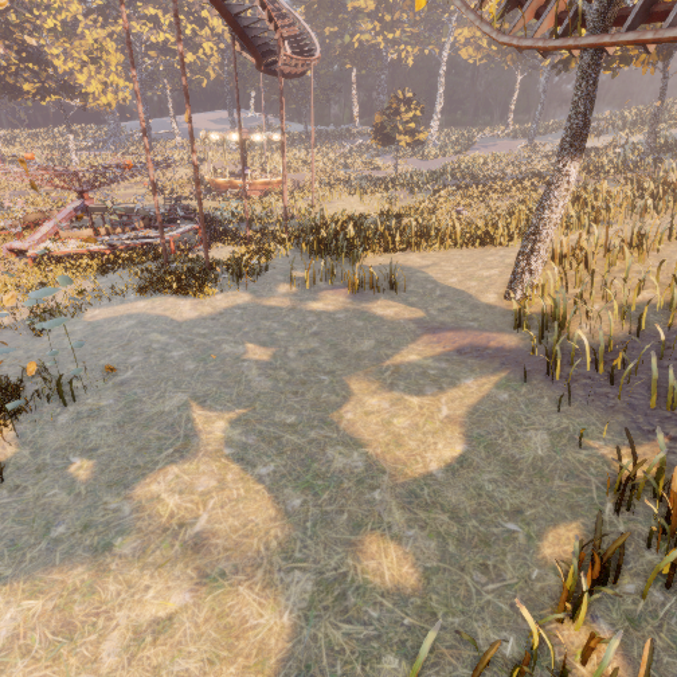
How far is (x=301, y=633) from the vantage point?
473 centimetres

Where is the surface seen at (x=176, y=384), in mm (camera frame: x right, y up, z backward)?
(-3551, -1033, -9383)

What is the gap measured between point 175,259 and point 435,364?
1214 cm

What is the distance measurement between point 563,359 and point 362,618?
746 cm

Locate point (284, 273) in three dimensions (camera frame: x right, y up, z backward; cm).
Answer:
(-213, 252, -1696)

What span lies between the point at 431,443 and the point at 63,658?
588 centimetres

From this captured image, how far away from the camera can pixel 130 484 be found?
22.0ft

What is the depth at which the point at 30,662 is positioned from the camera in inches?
173

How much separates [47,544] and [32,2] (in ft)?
183

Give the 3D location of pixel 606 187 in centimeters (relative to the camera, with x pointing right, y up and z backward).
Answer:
(1521, 852, -2483)

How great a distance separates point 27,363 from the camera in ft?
34.2

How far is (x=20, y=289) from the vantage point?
15.8 m

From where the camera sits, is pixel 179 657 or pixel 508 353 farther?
pixel 508 353

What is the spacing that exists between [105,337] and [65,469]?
555 centimetres

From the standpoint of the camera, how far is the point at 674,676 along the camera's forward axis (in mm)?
4295

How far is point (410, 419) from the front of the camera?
8.38 m

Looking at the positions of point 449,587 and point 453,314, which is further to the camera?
point 453,314

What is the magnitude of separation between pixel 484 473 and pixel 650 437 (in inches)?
117

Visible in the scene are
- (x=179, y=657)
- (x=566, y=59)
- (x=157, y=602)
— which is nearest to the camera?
(x=179, y=657)

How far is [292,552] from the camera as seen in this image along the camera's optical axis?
5.66 metres

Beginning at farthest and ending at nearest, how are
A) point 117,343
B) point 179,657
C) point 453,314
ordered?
point 453,314
point 117,343
point 179,657

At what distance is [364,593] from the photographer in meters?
5.17

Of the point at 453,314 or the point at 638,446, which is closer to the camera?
the point at 638,446
